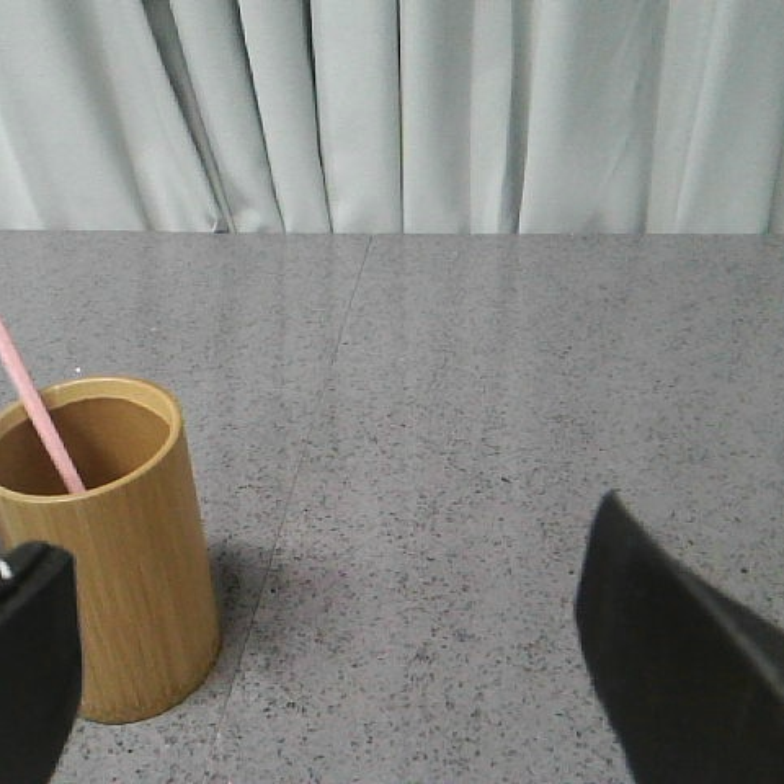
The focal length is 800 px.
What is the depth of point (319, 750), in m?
0.34
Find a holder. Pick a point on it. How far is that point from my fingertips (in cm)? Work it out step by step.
Where the fingertips would meet: pixel (327, 594), depth ~ 11.7 cm
Holder: pixel (102, 541), depth ~ 30.0 cm
Ahead = object depth - fingertip depth = 30.0 - 11.7 = 18.3 cm
Right of the fingertips ~ -7.9 cm
Down from the fingertips ~ 3.0 cm
Straight-line distance = sqrt(ahead**2 + right**2 + down**2) = sqrt(18.3**2 + (-7.9)**2 + 3.0**2) = 20.2 cm
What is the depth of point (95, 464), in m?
0.37
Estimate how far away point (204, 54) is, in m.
0.72
